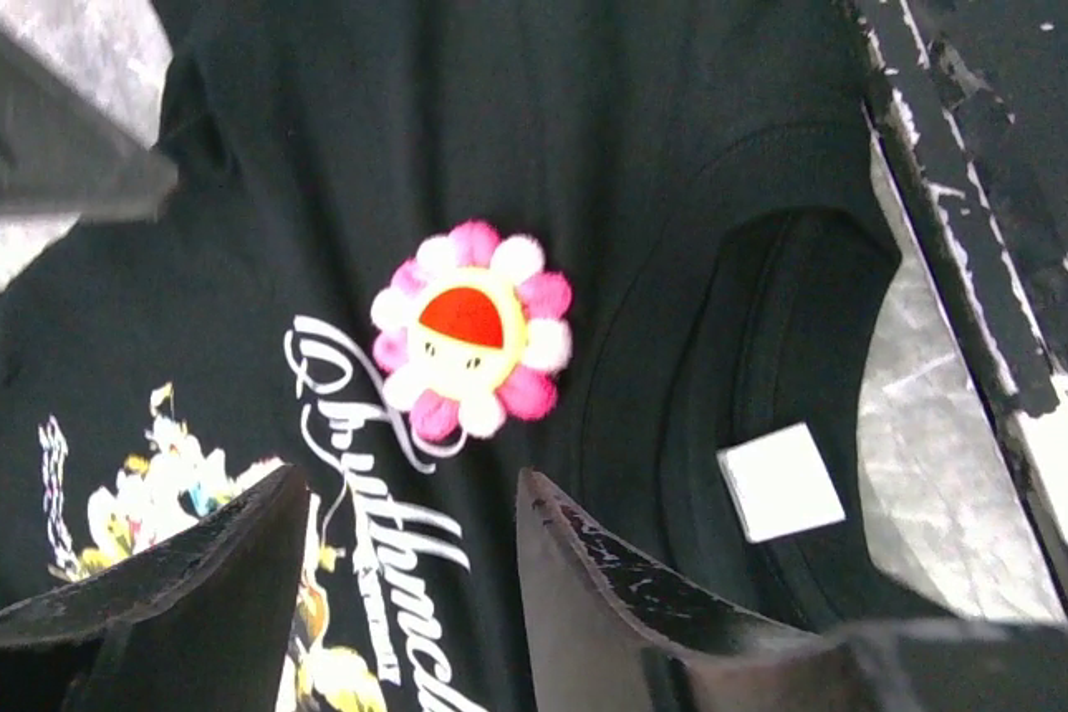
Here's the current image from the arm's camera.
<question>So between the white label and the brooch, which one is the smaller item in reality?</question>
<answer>the white label</answer>
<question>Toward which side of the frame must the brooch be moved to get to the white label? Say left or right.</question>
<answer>right</answer>
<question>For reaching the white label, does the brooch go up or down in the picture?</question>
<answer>down</answer>
